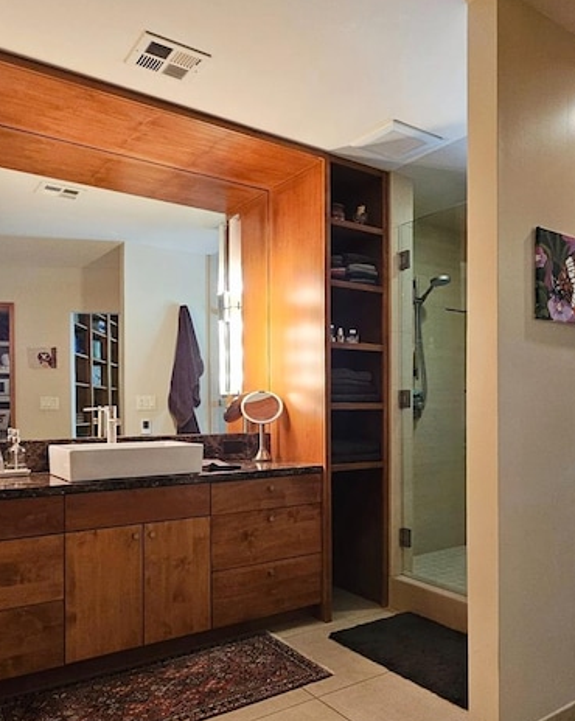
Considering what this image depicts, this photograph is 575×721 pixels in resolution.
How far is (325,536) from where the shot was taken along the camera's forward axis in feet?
11.5

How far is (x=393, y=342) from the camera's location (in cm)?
372

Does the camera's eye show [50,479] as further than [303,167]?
No

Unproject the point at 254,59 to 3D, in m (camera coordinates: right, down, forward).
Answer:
(-0.13, -1.18, 2.48)

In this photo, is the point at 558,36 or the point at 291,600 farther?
the point at 291,600

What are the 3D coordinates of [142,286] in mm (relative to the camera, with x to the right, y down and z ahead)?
(-807, -423, 3704)

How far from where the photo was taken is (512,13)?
2.05 m

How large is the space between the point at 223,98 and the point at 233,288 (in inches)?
53.9

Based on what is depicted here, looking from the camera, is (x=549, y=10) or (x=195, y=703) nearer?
(x=549, y=10)

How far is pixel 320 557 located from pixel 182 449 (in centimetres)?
97

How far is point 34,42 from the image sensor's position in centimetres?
236

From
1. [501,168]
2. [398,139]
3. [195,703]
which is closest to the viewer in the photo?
[501,168]

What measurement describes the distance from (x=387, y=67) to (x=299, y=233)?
1263mm

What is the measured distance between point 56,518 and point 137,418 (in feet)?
3.05

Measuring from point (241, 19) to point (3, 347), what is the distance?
6.45 feet

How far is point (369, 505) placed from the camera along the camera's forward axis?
3864 mm

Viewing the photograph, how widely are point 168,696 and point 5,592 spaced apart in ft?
2.45

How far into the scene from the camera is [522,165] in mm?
2130

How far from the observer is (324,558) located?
3491mm

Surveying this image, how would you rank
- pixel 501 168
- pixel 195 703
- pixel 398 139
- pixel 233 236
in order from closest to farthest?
pixel 501 168 → pixel 195 703 → pixel 398 139 → pixel 233 236

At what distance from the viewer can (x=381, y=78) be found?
2.62m

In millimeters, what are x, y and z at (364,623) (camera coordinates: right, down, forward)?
(410, 1364, 3454)

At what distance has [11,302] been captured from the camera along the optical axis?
330 cm
